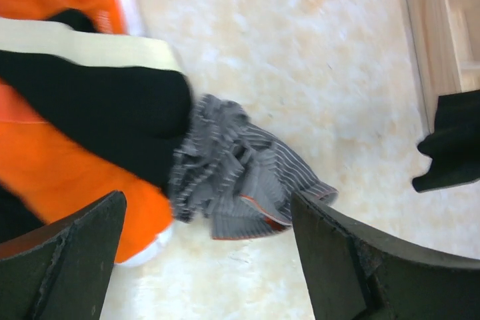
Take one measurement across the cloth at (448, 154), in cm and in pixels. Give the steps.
Physical size ~ 7.2 cm
Endpoints: (448, 95), (448, 187)
Size in the image = 187 - 95 = 92 px
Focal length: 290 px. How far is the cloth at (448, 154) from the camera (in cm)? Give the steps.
Distance from the camera = focal length * physical size / size in the image = 290 * 7.2 / 92 = 22.7 cm
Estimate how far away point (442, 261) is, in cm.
6.4
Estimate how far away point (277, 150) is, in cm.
32.6
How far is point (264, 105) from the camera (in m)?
0.357
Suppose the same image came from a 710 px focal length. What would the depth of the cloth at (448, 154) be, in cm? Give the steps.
Distance from the camera = focal length * physical size / size in the image = 710 * 7.2 / 92 = 55.6 cm
